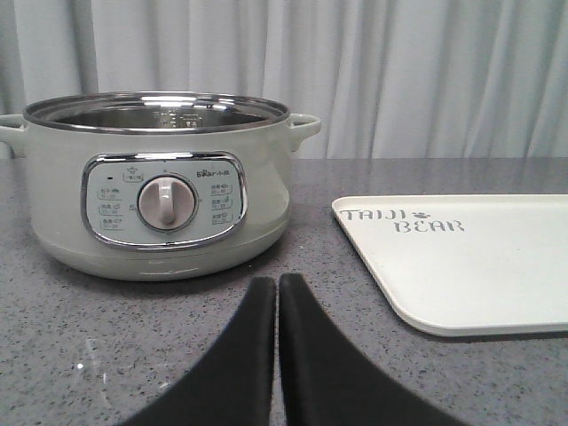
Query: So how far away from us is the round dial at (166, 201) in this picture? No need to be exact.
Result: 31 centimetres.
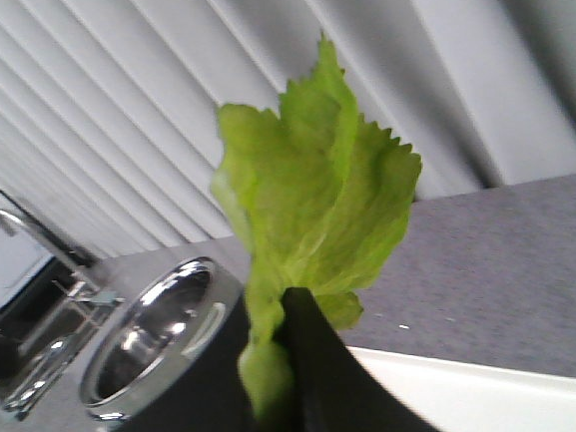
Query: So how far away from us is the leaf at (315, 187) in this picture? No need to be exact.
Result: 11 centimetres.
